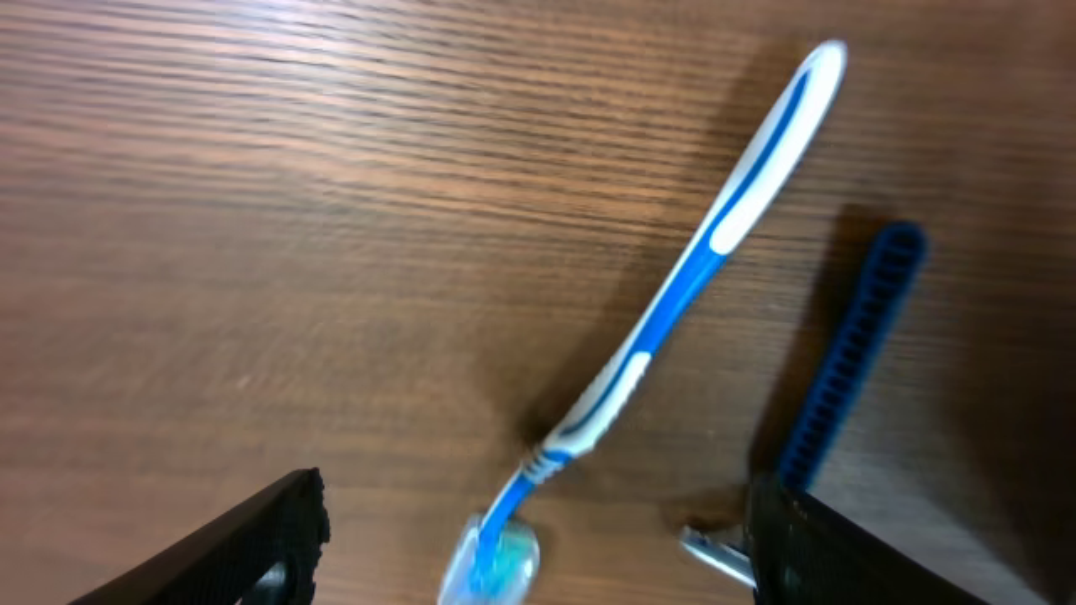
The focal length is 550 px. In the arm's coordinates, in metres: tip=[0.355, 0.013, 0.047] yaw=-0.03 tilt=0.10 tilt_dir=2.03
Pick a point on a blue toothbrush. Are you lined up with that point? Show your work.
Blue toothbrush: pixel (495, 560)
Spot straight below the gripper: (548, 344)
Offset right in the picture ≈ -0.015 m
Offset up in the picture ≈ -0.072 m
Picture right, in the arm's axes = (cos(yaw), sin(yaw)) = (cos(-0.03), sin(-0.03)) = (1.000, -0.030)
Picture up, in the arm's axes = (-sin(yaw), cos(yaw)) = (0.030, 1.000)
Move = offset right × picture right + offset up × picture up = -0.015 × (1.000, -0.030) + (-0.072) × (0.030, 1.000) = (-0.017, -0.072) m
Target = tip + move = (0.355, 0.013) + (-0.017, -0.072) = (0.338, -0.059) m
Length of the move = √((-0.017)² + (-0.072)²) = 0.074 m
Lined up (within 0.02 m)? 0.074 ≥ 0.02, so no
